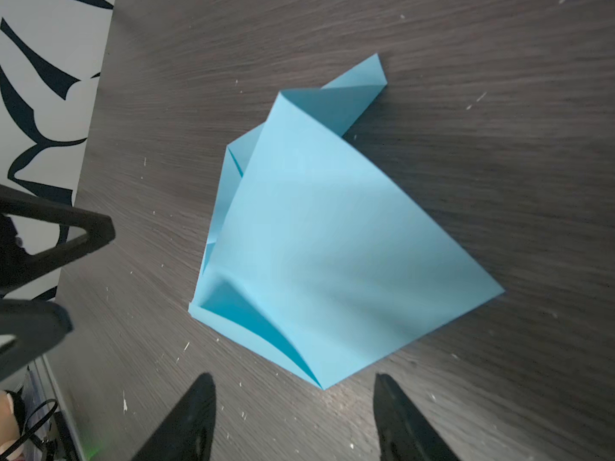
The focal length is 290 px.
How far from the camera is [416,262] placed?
0.346ft

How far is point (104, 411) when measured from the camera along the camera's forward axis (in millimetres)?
318

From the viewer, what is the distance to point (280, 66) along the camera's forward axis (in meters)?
0.205

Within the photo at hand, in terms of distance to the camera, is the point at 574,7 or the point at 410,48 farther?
the point at 410,48

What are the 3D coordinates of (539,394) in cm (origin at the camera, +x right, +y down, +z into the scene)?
(8.3, 5.5, 10.8)

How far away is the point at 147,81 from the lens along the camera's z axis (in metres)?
0.341

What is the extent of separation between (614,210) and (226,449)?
23.8 cm

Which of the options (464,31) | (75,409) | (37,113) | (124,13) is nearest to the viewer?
(464,31)

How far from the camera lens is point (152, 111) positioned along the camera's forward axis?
1.062 feet

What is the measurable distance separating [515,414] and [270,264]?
0.368 ft

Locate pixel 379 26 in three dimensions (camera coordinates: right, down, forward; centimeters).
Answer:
(4.0, -10.8, 16.1)

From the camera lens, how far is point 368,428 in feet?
0.468

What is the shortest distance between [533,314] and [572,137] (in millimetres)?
63

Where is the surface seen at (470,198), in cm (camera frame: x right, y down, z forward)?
(7.0, -1.3, 12.7)

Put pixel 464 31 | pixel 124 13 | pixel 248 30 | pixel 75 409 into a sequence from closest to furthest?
1. pixel 464 31
2. pixel 248 30
3. pixel 75 409
4. pixel 124 13

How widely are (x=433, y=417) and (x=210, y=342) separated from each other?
0.523 feet

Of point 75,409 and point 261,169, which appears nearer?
point 261,169

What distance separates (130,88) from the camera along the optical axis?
14.69 inches

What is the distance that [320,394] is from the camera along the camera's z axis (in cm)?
16.0

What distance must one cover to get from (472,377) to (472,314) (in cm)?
2.3

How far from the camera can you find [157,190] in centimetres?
29.7
